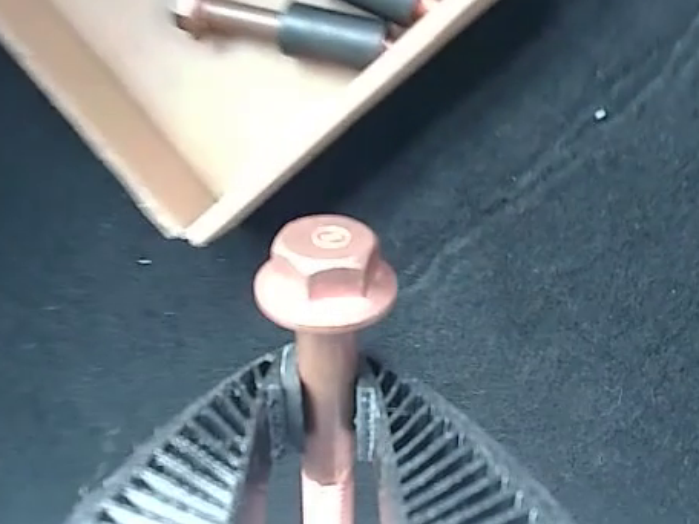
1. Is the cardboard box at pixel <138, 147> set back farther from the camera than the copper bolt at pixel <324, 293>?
Yes.
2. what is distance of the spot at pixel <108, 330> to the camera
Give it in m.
Approx. 0.29 m.
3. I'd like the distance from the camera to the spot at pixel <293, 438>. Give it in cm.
Approx. 13 cm.
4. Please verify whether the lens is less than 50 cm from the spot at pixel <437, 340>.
Yes.
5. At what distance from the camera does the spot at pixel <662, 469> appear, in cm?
Approx. 25 cm.
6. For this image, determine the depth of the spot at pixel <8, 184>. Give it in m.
Approx. 0.29 m.
